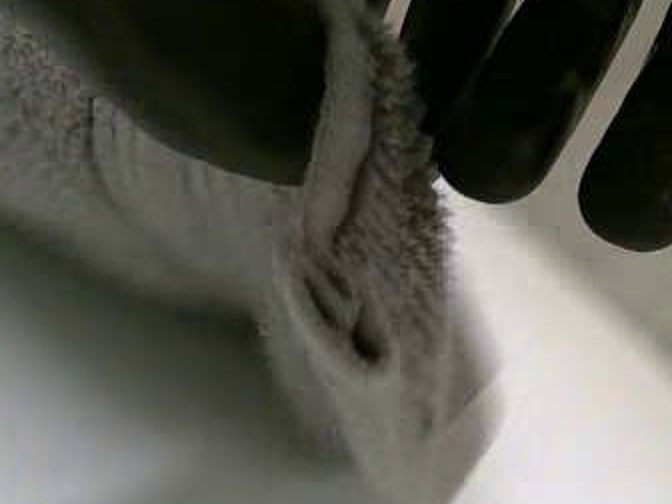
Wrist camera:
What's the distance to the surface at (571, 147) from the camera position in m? approx. 0.666 m
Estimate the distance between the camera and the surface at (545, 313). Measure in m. approx. 0.573 m
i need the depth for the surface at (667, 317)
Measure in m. approx. 0.643 m
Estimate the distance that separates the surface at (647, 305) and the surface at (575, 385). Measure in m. approx. 0.201 m
